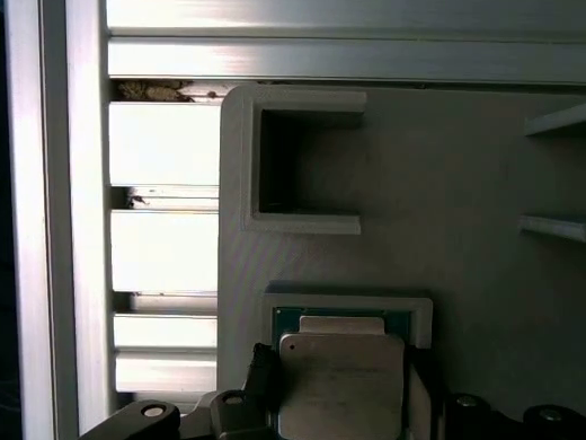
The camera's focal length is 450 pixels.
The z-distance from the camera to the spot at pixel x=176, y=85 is 17.1 cm.
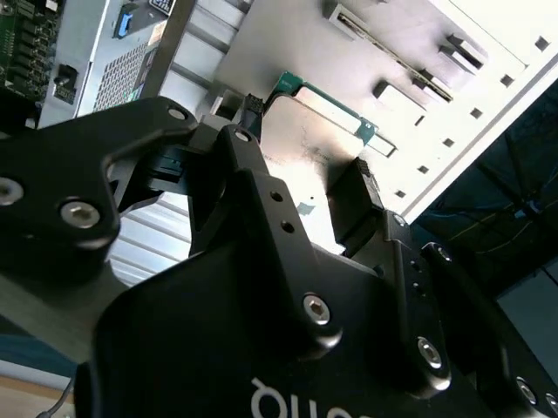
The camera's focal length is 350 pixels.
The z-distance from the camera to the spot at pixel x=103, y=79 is 20.5 cm.
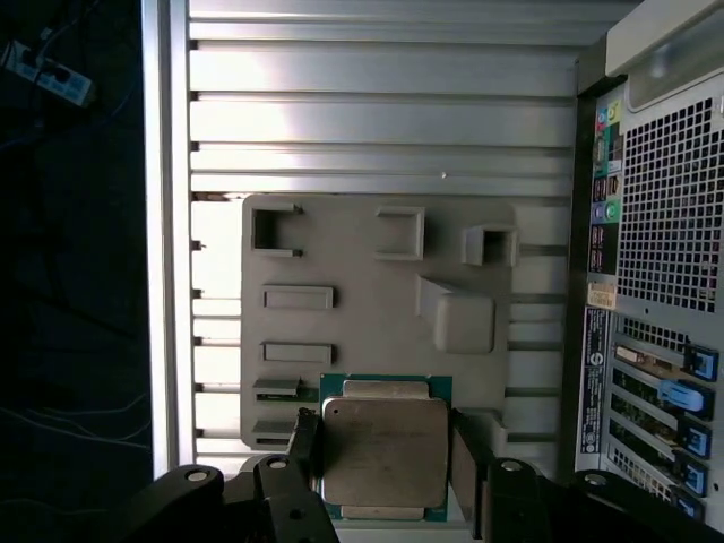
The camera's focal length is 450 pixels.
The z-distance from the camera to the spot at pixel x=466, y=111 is 35.5 cm.
